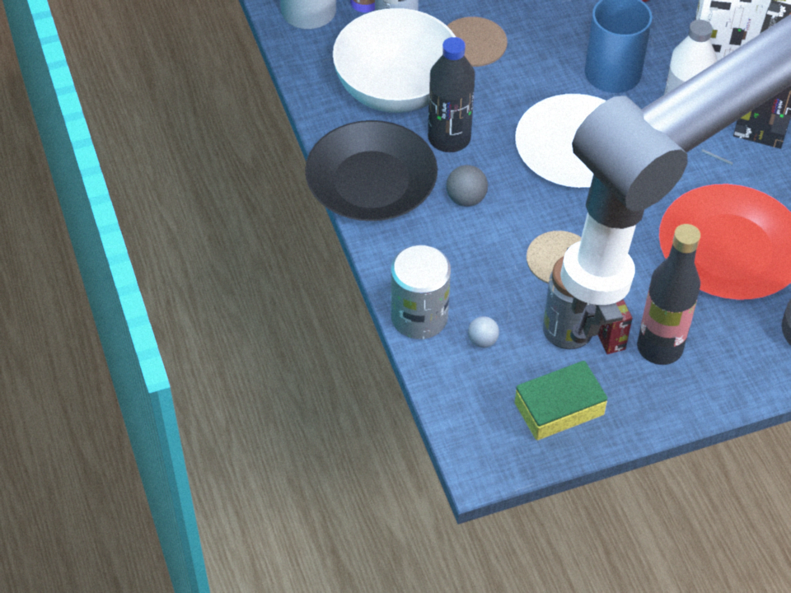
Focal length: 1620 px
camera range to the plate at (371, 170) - 7ft
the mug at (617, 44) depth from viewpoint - 7ft
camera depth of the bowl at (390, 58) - 8ft
